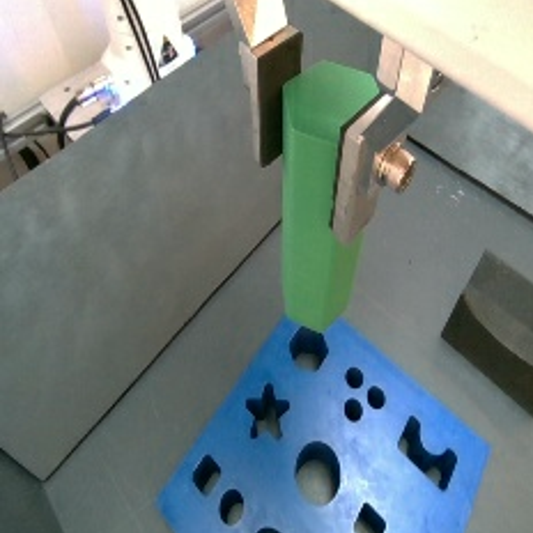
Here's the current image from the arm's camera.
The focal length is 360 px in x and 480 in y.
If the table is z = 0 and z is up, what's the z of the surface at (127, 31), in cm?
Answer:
Approximately 14.7 cm
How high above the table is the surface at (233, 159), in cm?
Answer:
Approximately 7.8 cm
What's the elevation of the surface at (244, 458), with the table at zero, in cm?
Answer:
Approximately 5.0 cm
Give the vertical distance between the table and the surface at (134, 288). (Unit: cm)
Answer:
Approximately 5.6 cm
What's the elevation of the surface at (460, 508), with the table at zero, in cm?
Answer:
Approximately 5.1 cm
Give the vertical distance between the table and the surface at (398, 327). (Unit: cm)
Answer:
Approximately 0.0 cm
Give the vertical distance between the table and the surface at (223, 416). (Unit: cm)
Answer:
Approximately 5.0 cm
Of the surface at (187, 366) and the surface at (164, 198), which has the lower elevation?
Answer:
The surface at (187, 366)
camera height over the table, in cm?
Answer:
Approximately 41.3 cm
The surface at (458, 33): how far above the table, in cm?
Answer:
Approximately 37.9 cm
